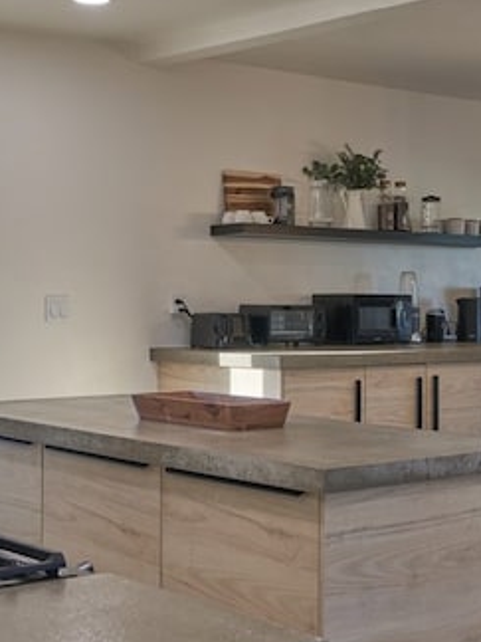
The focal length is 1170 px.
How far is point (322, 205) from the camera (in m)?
6.055
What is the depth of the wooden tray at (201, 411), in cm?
286.1
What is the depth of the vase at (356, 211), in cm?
604.3
